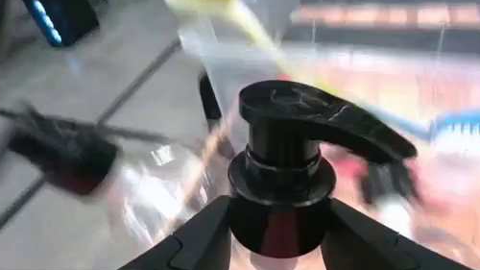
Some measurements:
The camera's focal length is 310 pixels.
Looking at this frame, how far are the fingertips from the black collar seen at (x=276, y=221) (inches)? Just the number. 1.0
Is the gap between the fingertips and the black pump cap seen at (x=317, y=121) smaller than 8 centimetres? yes
